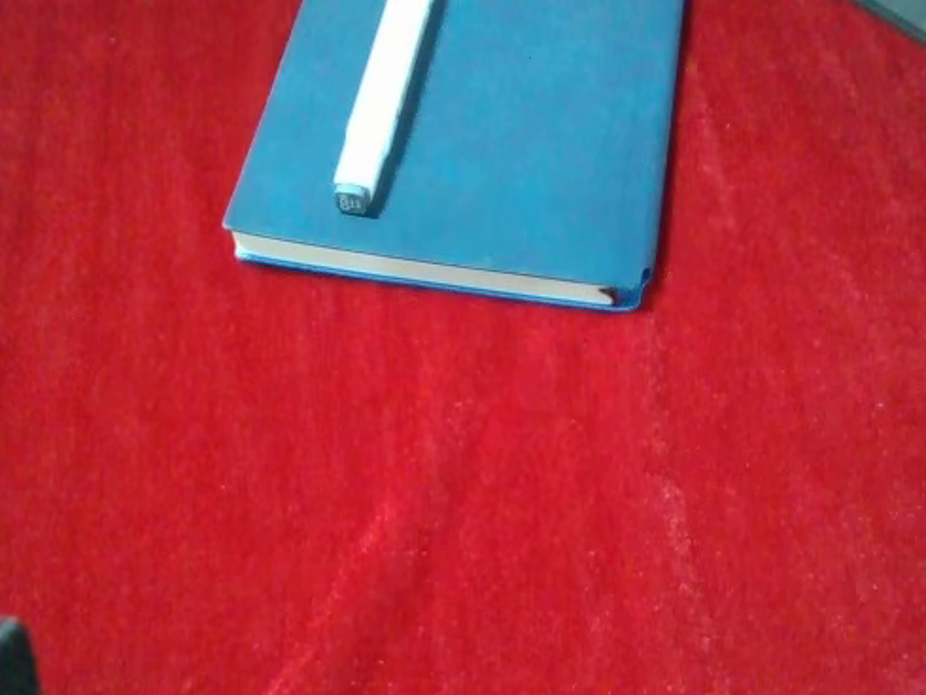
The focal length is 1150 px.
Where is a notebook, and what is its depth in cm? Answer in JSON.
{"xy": [524, 182], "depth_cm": 43.4}
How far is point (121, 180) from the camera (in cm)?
45.8
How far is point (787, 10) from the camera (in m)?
0.502
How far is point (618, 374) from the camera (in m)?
0.407
